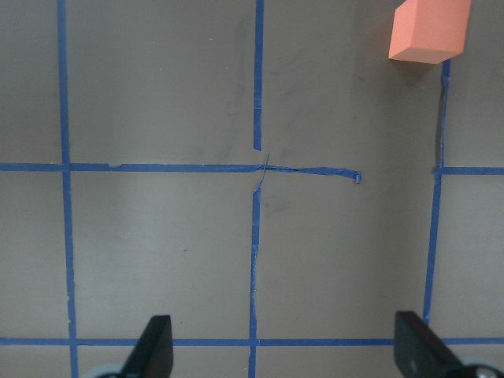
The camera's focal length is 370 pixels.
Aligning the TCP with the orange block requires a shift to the right.
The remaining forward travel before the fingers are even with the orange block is twenty-six centimetres.
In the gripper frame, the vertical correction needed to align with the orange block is twenty-one centimetres up.
